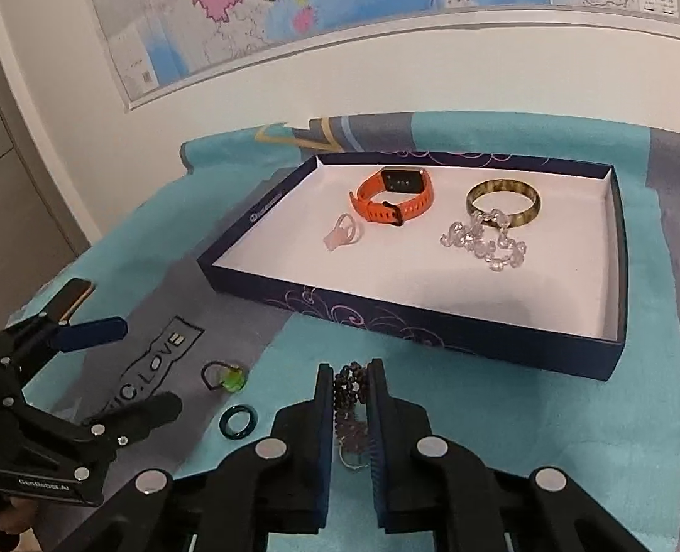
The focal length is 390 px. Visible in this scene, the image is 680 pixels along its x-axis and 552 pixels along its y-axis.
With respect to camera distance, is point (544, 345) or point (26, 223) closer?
point (544, 345)

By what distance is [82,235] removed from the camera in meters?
1.263

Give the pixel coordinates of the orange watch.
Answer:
(395, 196)

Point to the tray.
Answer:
[618,259]

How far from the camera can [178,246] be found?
1.301 feet

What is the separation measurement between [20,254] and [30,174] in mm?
289

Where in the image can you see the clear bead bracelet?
(482, 240)

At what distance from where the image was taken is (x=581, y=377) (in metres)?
0.164

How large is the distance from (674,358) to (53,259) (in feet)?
5.327

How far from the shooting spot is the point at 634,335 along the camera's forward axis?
170 mm

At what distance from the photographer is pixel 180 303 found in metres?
0.312

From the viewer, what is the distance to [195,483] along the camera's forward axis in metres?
0.071

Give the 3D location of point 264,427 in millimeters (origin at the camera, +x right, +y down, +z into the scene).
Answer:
(-42, 84, 199)

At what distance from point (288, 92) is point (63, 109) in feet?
2.909

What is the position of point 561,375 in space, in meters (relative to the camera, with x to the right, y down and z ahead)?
(0.114, 0.051, 0.171)

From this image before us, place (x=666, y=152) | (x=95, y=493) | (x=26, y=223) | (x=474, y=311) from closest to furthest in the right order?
1. (x=95, y=493)
2. (x=474, y=311)
3. (x=666, y=152)
4. (x=26, y=223)

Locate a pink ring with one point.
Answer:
[340, 232]

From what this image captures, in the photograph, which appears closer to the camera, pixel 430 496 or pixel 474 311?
pixel 430 496

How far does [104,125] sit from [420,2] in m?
0.823

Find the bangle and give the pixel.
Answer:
(502,203)

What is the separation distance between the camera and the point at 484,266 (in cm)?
24.5

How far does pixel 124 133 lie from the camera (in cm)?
75.1
